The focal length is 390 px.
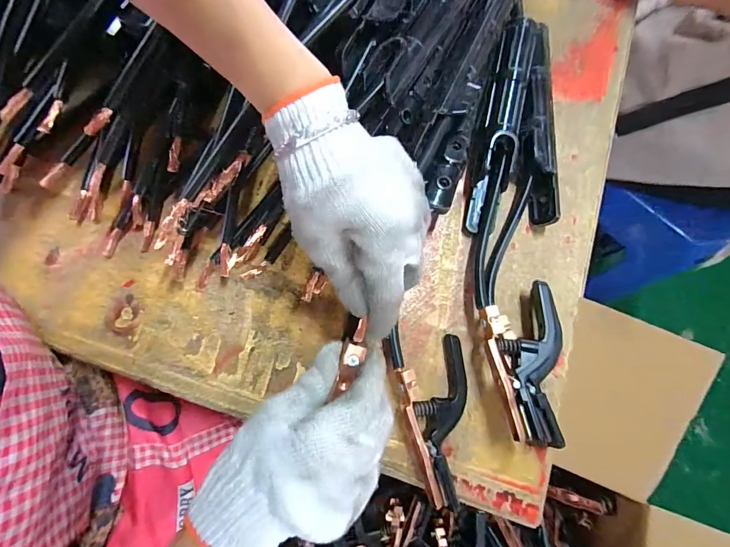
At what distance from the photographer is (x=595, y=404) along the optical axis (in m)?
0.404

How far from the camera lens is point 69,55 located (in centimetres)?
27.5

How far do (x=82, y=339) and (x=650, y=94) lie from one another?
0.623 meters

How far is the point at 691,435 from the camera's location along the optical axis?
3.528 feet

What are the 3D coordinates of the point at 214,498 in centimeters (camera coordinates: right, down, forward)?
(-8.7, 12.9, 22.1)

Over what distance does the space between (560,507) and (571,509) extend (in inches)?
0.48

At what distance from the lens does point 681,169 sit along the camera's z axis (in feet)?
1.591

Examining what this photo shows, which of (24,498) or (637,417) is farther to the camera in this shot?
(637,417)

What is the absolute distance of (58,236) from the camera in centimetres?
31.8

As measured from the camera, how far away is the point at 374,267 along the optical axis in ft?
0.716

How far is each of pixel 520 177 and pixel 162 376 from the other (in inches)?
13.73

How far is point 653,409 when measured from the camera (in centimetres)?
39.8

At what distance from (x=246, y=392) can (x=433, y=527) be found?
0.279m

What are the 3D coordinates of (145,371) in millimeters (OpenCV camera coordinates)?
(-174, 77, 300)

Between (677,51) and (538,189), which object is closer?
(538,189)

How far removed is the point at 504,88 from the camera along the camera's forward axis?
0.333 m

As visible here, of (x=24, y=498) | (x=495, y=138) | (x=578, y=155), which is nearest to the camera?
(x=24, y=498)

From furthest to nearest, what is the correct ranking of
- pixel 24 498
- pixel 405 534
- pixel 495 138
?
pixel 405 534 → pixel 495 138 → pixel 24 498

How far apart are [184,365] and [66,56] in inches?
9.84

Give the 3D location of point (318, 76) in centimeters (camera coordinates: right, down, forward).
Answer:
(-2.6, -11.0, 21.1)

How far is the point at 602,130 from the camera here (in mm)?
374

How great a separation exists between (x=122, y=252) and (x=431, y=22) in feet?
1.021
